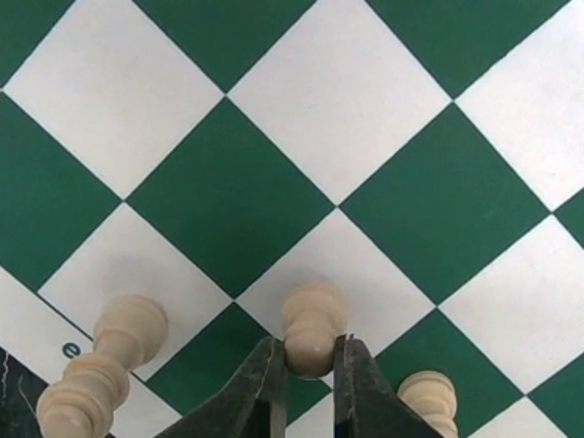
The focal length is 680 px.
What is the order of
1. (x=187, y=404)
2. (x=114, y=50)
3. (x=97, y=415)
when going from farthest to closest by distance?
(x=187, y=404) → (x=114, y=50) → (x=97, y=415)

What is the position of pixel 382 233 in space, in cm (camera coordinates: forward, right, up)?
(16.6, 2.3, -0.4)

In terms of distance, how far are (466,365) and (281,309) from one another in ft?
0.171

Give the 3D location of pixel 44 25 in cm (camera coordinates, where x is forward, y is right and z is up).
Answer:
(15.9, -5.5, 4.3)

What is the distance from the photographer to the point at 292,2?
0.499 feet

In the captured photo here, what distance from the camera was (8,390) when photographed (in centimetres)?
19.2

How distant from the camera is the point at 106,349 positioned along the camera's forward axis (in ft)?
0.529

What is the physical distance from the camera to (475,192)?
16.1 cm

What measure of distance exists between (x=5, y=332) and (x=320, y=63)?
0.110m

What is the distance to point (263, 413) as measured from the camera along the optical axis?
10.0cm

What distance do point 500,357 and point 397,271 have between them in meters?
0.037

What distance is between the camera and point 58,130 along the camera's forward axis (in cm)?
16.7

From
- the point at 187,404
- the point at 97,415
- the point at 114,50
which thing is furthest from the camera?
the point at 187,404

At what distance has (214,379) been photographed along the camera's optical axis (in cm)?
18.4

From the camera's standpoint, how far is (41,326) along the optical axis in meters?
0.184

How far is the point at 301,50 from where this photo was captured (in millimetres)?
155

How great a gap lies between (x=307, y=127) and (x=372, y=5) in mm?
30

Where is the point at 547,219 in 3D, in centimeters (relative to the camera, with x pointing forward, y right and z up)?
(16.1, 6.2, 0.0)

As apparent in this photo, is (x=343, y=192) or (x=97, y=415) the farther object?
(x=343, y=192)

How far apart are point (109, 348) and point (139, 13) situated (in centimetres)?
7.7

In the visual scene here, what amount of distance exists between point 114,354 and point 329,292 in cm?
5.3

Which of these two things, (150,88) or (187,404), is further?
(187,404)
